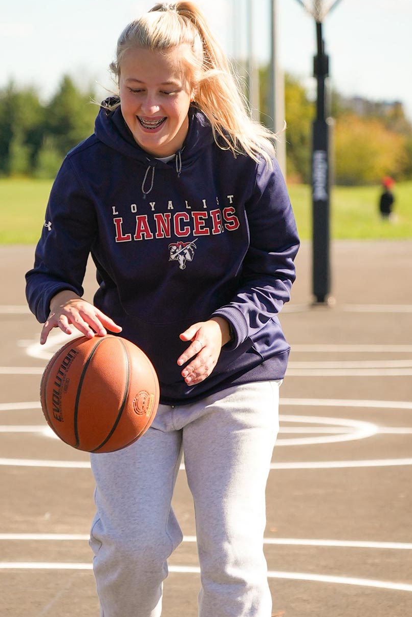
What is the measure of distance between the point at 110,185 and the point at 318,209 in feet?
44.5

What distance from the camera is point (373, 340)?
48.5 feet

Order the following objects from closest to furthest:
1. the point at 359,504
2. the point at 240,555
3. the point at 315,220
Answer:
the point at 240,555 → the point at 359,504 → the point at 315,220

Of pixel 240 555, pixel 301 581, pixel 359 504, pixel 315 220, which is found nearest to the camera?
pixel 240 555

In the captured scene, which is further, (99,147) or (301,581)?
(301,581)

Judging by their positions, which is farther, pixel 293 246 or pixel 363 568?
pixel 363 568

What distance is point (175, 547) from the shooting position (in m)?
3.89

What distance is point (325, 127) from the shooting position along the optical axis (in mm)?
17104

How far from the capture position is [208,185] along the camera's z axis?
3.98 metres

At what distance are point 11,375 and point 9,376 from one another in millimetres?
41

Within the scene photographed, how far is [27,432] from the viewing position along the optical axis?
9422 mm

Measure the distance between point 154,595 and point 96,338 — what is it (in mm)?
815

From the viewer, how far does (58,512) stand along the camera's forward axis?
23.0ft

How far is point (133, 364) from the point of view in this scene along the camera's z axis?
3868 mm

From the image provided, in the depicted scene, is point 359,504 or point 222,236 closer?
point 222,236

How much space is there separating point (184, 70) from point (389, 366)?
9.22 metres

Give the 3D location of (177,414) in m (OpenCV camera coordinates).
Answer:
(-0.09, 0.33, 3.96)

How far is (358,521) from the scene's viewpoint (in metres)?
6.85

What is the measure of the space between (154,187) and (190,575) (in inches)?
100

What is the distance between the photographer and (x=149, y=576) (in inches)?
153

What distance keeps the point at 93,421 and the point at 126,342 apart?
27cm

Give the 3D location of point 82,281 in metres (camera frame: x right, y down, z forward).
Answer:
(-0.40, -0.09, 4.10)

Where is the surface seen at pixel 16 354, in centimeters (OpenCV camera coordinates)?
(-206, 49, 1381)
